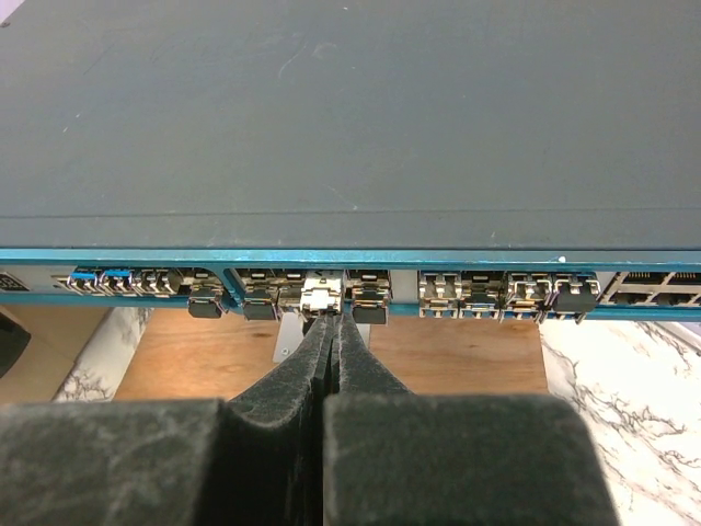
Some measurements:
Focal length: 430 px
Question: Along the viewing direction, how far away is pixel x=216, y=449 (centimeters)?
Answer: 3.6 cm

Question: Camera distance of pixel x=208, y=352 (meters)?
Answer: 0.471 m

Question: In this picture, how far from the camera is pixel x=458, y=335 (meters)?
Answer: 0.437 m

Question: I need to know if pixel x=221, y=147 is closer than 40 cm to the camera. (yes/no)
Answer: Yes

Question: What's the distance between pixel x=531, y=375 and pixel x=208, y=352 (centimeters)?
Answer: 33.4 cm

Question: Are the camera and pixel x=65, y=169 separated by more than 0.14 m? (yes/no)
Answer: Yes

